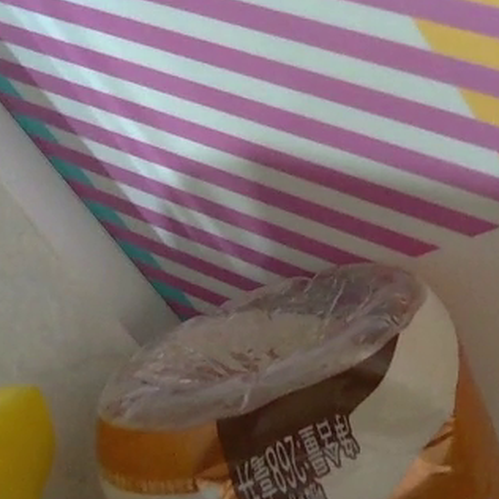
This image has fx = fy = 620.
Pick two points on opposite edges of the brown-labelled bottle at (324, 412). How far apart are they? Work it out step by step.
Actual size: about 5.7 cm
Endpoints: (100, 412), (487, 412)
Size in pixels = 487 - 100 = 387 px
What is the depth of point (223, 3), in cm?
10.3
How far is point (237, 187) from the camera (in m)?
0.123
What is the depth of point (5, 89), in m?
0.136
